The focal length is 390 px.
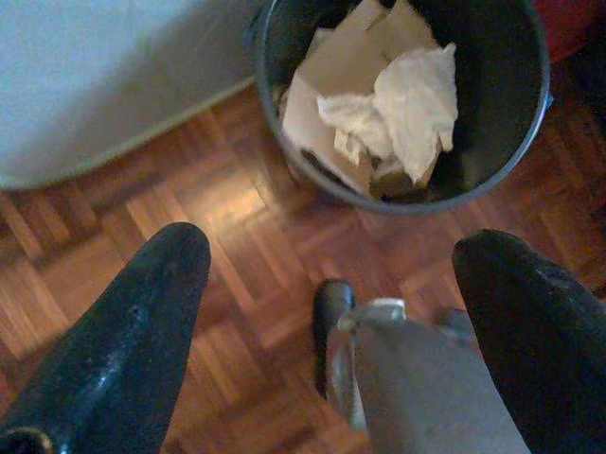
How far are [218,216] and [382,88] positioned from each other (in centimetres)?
32.4

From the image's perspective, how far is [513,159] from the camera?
0.36 metres

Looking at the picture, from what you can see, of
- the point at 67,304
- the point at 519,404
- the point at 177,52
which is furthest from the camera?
the point at 67,304

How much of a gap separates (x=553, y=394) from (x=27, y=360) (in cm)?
74.2

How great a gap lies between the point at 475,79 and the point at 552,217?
362 mm

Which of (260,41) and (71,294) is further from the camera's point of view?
(71,294)

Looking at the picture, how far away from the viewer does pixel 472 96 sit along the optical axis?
0.45 meters

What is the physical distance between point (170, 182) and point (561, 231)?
2.230 ft

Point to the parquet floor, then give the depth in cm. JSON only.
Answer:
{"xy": [236, 237], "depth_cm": 63.6}

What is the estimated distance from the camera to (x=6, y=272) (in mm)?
608

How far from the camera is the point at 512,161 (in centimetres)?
36.1

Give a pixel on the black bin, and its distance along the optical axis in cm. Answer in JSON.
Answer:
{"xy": [492, 161], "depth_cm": 39.1}

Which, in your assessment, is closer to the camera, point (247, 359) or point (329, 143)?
point (329, 143)

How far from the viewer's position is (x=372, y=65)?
0.49 meters

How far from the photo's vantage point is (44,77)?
1.302ft

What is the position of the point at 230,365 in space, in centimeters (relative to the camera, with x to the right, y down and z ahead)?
(-12.3, 22.6, 62.6)

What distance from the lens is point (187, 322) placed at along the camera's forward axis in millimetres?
86

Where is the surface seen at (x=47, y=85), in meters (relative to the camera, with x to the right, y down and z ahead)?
(-0.278, -0.153, 0.411)

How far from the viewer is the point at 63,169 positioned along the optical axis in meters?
0.58
